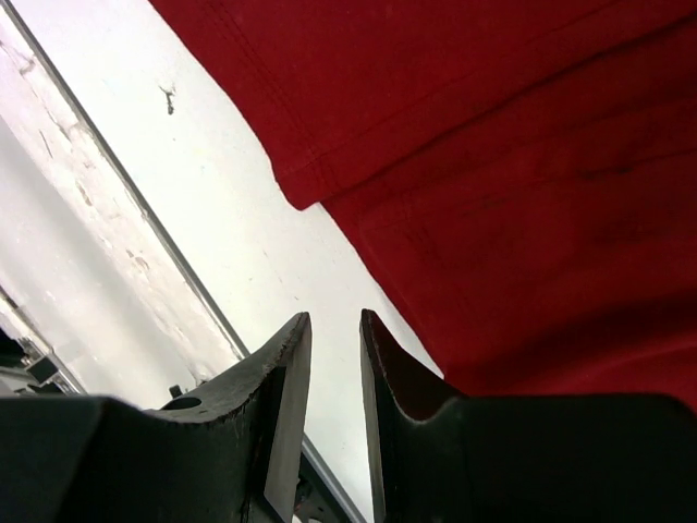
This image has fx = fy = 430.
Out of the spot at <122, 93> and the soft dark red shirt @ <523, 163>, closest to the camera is the soft dark red shirt @ <523, 163>.
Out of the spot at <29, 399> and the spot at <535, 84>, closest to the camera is the spot at <29, 399>.
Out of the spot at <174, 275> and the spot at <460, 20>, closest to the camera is the spot at <460, 20>.
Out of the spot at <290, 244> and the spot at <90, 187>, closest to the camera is the spot at <290, 244>.
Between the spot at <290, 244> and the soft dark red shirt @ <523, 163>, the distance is 12.1cm.
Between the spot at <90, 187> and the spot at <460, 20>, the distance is 25.9cm.
